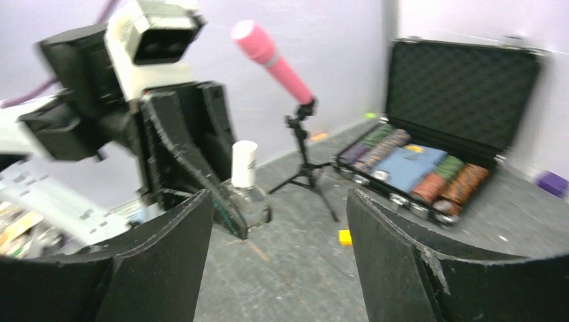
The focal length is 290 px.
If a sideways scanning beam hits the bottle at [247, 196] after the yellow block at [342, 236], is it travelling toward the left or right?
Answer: left
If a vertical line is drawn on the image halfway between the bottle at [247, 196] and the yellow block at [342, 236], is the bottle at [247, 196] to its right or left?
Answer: left
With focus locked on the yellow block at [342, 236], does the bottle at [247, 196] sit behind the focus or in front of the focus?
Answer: in front of the focus
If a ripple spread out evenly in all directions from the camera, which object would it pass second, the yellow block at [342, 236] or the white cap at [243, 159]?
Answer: the yellow block
